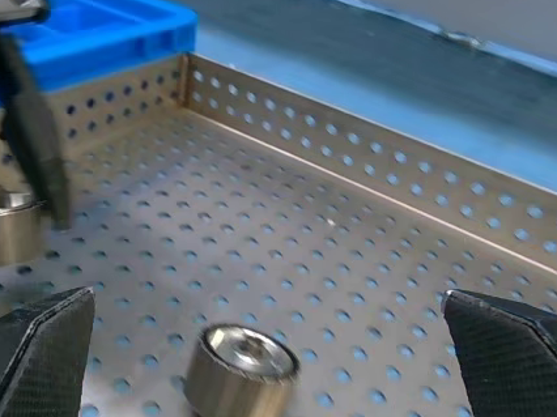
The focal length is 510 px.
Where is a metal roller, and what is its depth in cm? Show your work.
Pixel: (242, 374)
Edge pixels: (191, 360), (288, 399)
Span in pixels = √((288 − 191)² + (399 − 360)²) = 105 px
Real span ≈ 3.4 cm
Depth = focal length × real span / span in pixels = 510 × 3.4 / 105 = 16.5 cm
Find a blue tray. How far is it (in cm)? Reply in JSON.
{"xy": [106, 11], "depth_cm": 38.3}
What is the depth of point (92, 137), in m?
0.319
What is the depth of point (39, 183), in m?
0.197
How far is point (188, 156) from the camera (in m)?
0.322
